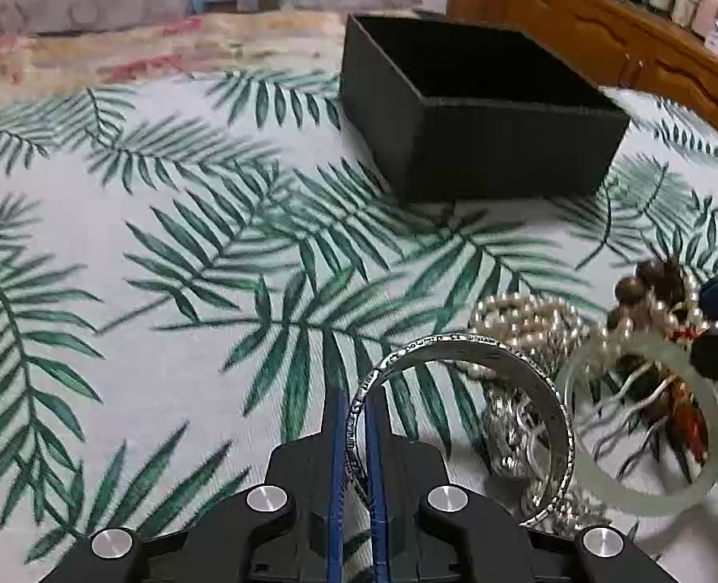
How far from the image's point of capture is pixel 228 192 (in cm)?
22.8

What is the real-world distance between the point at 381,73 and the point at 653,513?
222 millimetres

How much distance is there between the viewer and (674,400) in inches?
6.33

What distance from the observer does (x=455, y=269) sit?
0.212 meters

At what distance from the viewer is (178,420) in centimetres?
14.8

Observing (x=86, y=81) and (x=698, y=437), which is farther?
(x=86, y=81)

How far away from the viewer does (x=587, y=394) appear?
0.174 m

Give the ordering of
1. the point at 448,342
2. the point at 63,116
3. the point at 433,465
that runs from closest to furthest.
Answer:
the point at 433,465 < the point at 448,342 < the point at 63,116

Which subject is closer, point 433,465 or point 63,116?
point 433,465

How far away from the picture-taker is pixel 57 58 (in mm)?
986

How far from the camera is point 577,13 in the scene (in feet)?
4.518

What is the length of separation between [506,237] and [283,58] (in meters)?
1.007

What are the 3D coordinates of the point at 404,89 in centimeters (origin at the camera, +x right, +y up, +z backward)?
(2.0, 9.0, -20.8)

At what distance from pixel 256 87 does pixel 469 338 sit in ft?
0.798

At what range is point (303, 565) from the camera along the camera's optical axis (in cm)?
6.8

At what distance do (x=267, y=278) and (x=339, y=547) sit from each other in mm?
134

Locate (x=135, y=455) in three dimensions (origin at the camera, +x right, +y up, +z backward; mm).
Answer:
(-69, -51, -137)
